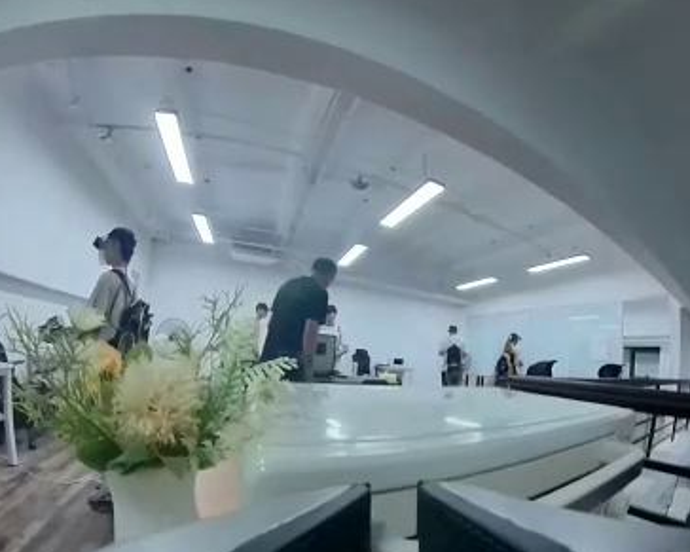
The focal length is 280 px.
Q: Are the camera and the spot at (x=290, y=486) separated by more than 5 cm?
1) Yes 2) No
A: 1
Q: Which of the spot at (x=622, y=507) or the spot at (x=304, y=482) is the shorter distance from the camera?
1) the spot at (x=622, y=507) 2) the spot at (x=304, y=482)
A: 2
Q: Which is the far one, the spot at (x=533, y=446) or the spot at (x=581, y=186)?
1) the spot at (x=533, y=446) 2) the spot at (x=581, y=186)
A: 2
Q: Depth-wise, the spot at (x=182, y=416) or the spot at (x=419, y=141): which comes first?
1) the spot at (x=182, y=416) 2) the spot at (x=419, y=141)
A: 1
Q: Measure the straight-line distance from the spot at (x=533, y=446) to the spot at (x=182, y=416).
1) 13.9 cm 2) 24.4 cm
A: 2
